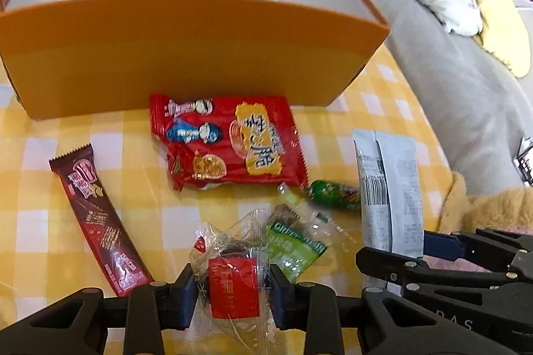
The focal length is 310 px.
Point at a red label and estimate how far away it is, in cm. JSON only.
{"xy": [233, 286], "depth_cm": 12.6}
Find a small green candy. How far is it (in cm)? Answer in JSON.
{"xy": [335, 194], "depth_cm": 24.2}
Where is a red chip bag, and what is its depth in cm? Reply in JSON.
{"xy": [229, 142], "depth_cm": 22.7}
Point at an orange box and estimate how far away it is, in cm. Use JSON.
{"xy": [184, 47], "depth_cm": 19.0}
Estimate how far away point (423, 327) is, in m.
0.07
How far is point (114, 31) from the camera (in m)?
0.16
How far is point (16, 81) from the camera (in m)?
0.17
